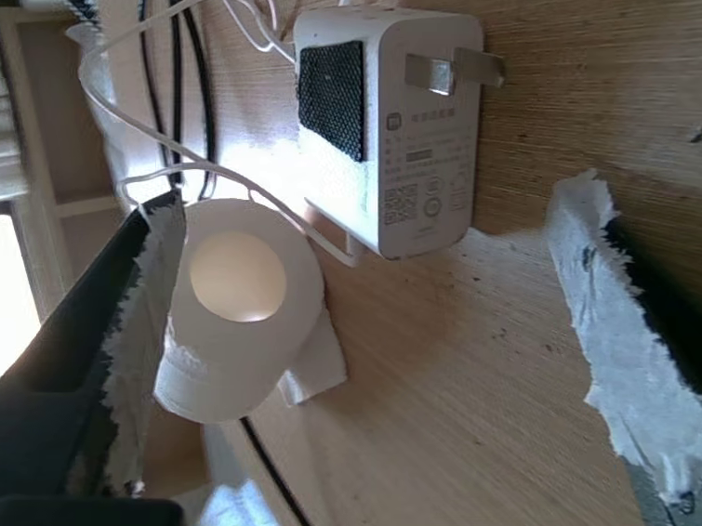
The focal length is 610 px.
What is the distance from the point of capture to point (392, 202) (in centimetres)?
15.3

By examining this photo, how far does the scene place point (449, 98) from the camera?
146mm

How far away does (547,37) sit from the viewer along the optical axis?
140 mm

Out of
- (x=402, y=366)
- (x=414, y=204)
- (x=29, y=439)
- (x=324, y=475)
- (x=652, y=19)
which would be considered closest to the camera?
(x=29, y=439)

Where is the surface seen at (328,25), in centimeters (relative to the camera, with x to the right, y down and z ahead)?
(-0.6, -6.2, 15.6)

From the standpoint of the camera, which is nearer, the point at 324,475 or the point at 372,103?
the point at 372,103

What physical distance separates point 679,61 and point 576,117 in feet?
0.085

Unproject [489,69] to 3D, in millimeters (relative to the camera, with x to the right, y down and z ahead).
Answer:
(34, -48, 148)

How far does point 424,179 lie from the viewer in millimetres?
154

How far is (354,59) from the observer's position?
14.3 cm

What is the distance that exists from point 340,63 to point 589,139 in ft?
0.202

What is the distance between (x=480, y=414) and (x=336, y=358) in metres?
0.096

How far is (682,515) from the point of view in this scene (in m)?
0.086

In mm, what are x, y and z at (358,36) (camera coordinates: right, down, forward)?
(2, -54, 141)

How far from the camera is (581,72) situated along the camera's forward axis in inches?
5.29

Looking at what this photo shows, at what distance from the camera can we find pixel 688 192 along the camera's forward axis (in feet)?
0.393

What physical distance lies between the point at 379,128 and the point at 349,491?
229 millimetres

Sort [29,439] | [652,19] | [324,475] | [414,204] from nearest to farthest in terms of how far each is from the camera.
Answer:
[29,439] → [652,19] → [414,204] → [324,475]

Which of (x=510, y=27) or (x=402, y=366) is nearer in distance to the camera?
(x=510, y=27)

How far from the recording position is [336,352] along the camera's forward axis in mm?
281

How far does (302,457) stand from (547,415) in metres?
0.235

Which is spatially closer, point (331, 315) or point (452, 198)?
point (452, 198)

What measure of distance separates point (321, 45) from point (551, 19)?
0.057 meters
